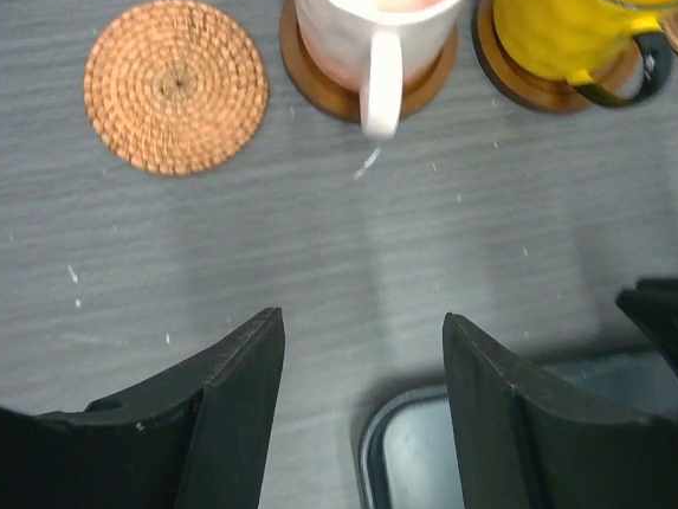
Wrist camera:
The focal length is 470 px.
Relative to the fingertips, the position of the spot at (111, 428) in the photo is lower.
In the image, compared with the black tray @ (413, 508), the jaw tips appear higher.
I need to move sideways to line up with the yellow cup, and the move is 0.101 meters to the right.
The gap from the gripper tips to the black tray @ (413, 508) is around 0.186 meters.
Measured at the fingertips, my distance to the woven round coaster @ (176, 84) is 0.210 meters.
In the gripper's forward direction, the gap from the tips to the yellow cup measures 0.161 meters.
